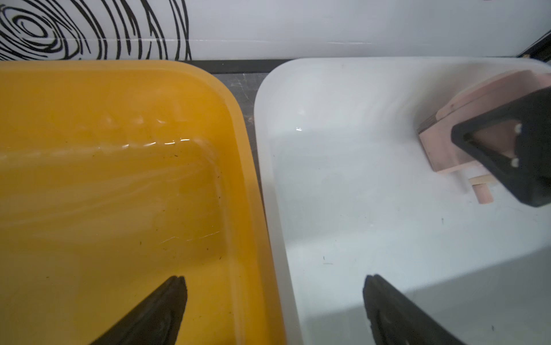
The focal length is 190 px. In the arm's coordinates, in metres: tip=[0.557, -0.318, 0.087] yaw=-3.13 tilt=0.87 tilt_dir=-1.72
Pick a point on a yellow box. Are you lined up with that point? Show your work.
Yellow box: at (118, 90)
Spot straight below the gripper: (272, 282)
Gap right in the picture ≈ -0.105 m
Gap up in the picture ≈ 0.111 m
Picture right, in the arm's axes = (cos(yaw), sin(yaw)) = (cos(-3.13), sin(-3.13)) = (-1.000, -0.012)
Picture up, in the arm's axes = (-sin(yaw), cos(yaw)) = (0.012, -1.000)
Move = gap right × picture right + gap up × picture up = -0.105 × (-1.000, -0.012) + 0.111 × (0.012, -1.000) = (0.106, -0.110) m
Goal = tip + move = (0.557, -0.318) + (0.106, -0.110) = (0.663, -0.428) m
Length of the move = √(0.106² + (-0.110)²) = 0.153 m
Lined up (within 0.02 m)? 0.153 ≥ 0.02, so no
